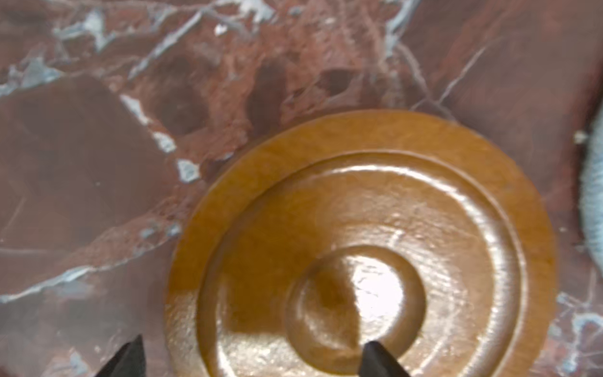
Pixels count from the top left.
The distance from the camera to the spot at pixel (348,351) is 10.1 cm.
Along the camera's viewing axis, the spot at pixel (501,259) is 10.0 cm out.
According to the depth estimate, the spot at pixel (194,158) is 8.5 cm from the camera.
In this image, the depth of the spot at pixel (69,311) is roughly 9.0 cm.
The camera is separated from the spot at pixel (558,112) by 10.0 cm.
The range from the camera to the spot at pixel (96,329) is 9.4 cm.
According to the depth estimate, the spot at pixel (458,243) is 9.7 cm from the camera.
